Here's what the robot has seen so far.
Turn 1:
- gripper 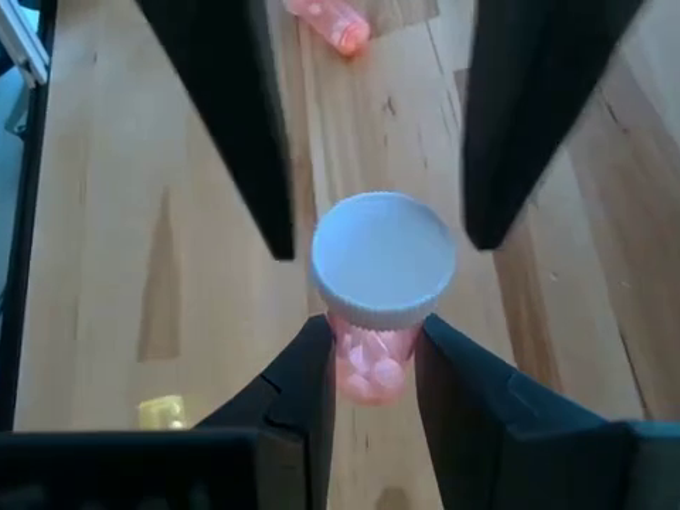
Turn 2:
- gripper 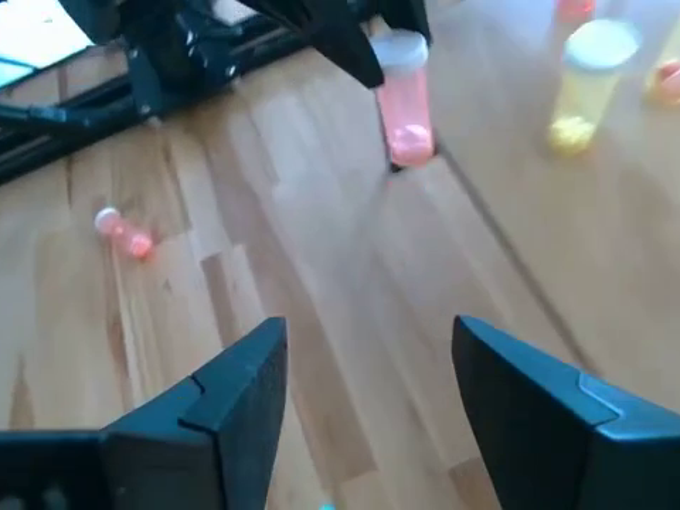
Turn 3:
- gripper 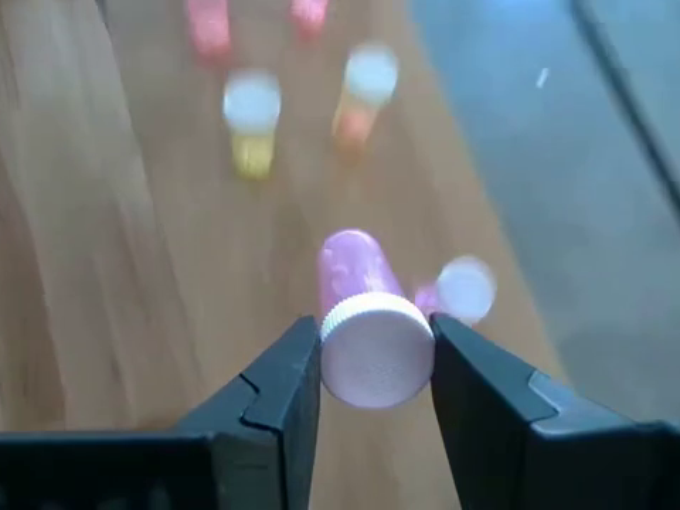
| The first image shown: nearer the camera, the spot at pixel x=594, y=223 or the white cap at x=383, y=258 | the white cap at x=383, y=258 |
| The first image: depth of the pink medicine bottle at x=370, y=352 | 4 inches |
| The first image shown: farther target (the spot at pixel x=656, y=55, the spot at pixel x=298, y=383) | the spot at pixel x=656, y=55 |
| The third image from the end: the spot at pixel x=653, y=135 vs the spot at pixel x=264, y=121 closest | the spot at pixel x=264, y=121 |
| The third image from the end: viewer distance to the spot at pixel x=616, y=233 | 8 inches |
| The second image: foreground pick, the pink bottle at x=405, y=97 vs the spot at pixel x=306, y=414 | the pink bottle at x=405, y=97 |
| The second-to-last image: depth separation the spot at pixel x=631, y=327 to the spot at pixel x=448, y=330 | 6 inches |
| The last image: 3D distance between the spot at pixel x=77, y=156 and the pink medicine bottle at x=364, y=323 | 16 inches |
